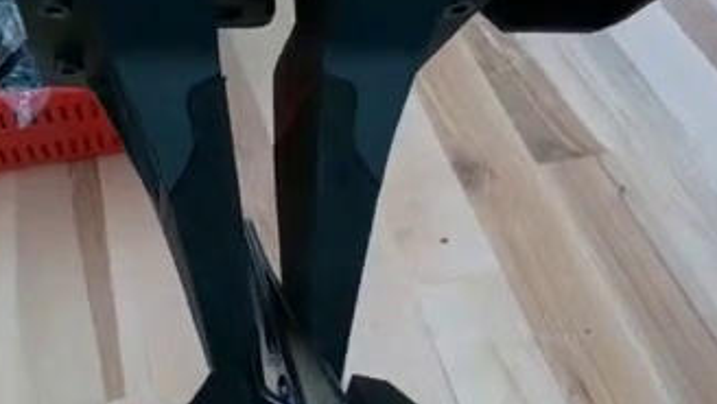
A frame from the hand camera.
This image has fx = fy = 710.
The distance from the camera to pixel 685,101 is 435 mm.
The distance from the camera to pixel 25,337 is 285 mm.
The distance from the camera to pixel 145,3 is 101 mm.
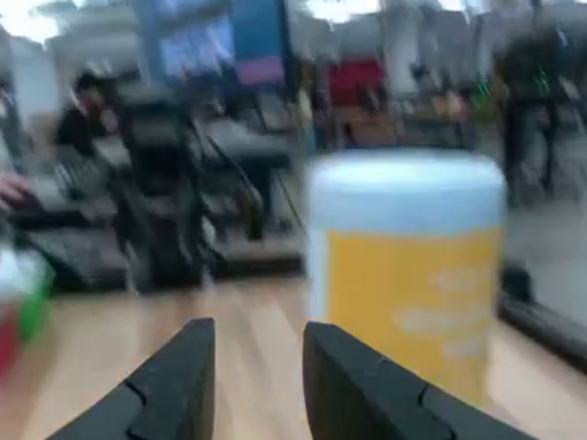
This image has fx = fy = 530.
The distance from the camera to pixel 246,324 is 611 mm.
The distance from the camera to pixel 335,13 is 4442 mm.
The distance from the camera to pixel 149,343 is 563 mm.
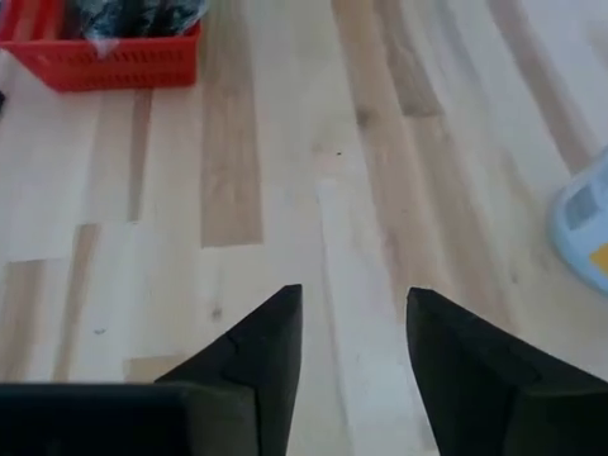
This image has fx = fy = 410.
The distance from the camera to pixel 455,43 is 418 mm.
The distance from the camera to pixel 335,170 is 335 mm.
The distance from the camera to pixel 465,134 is 359 mm.
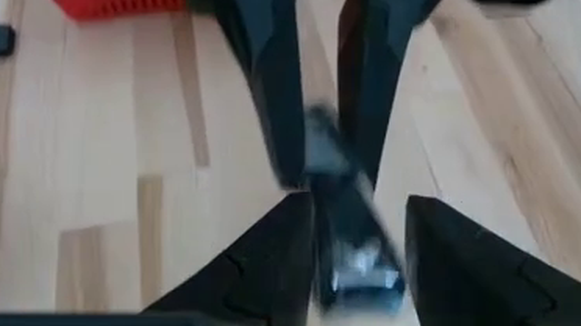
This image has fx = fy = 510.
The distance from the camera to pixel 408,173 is 312 mm.
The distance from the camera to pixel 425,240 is 90 mm.
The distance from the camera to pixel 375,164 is 130 mm.
